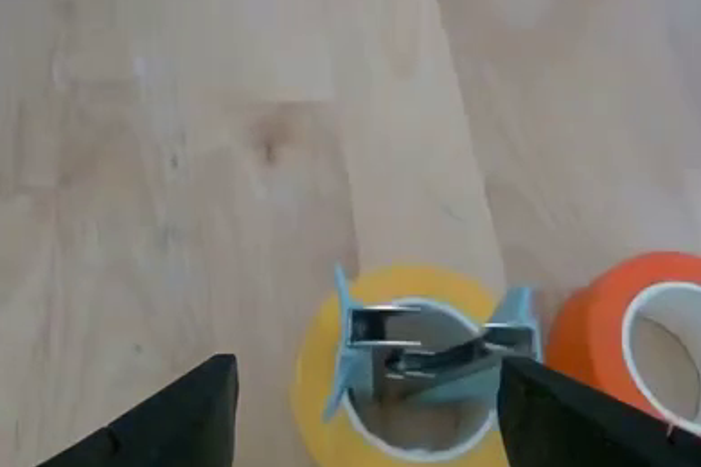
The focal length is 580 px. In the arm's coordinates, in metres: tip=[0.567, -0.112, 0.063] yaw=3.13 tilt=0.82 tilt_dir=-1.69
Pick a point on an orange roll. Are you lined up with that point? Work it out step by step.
Orange roll: pixel (665, 360)
Where the gripper would land if lowered straight down: (338, 412)
Error right in the picture ≈ 0.107 m
Error up in the picture ≈ 0.024 m
Picture right, in the arm's axes = (cos(yaw), sin(yaw)) = (cos(3.13), sin(3.13)) = (-1.000, 0.012)
Picture up, in the arm's axes = (-sin(yaw), cos(yaw)) = (-0.012, -1.000)
Move = error right × picture right + error up × picture up = 0.107 × (-1.000, 0.012) + 0.024 × (-0.012, -1.000) = (-0.107, -0.023) m
Target = tip + move = (0.567, -0.112) + (-0.107, -0.023) = (0.460, -0.135) m
Distance to move = √((-0.107)² + (-0.023)²) = 0.109 m
Lined up (within 0.02 m)? 0.109 ≥ 0.02, so no
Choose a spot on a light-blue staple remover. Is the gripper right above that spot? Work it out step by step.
Light-blue staple remover: pixel (423, 342)
Where the gripper would land if lowered straight down: (338, 412)
Error right in the picture ≈ 0.022 m
Error up in the picture ≈ 0.018 m
Picture right, in the arm's axes = (cos(yaw), sin(yaw)) = (cos(3.13), sin(3.13)) = (-1.000, 0.012)
Picture up, in the arm's axes = (-sin(yaw), cos(yaw)) = (-0.012, -1.000)
Move = error right × picture right + error up × picture up = 0.022 × (-1.000, 0.012) + 0.018 × (-0.012, -1.000) = (-0.022, -0.018) m
Target = tip + move = (0.567, -0.112) + (-0.022, -0.018) = (0.545, -0.130) m
Distance to move = √((-0.022)² + (-0.018)²) = 0.028 m
Lined up (within 0.02 m)? 0.028 ≥ 0.02, so no
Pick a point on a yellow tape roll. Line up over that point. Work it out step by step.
Yellow tape roll: pixel (398, 458)
Where the gripper would land if lowered straight down: (338, 412)
Error right in the picture ≈ 0.014 m
Error up in the picture ≈ -0.010 m
Picture right, in the arm's axes = (cos(yaw), sin(yaw)) = (cos(3.13), sin(3.13)) = (-1.000, 0.012)
Picture up, in the arm's axes = (-sin(yaw), cos(yaw)) = (-0.012, -1.000)
Move = error right × picture right + error up × picture up = 0.014 × (-1.000, 0.012) + (-0.010) × (-0.012, -1.000) = (-0.014, 0.010) m
Target = tip + move = (0.567, -0.112) + (-0.014, 0.010) = (0.553, -0.102) m
Distance to move = √((-0.014)² + 0.010²) = 0.017 m
Lined up before moving (within 0.02 m)? 0.017 < 0.02, so yes
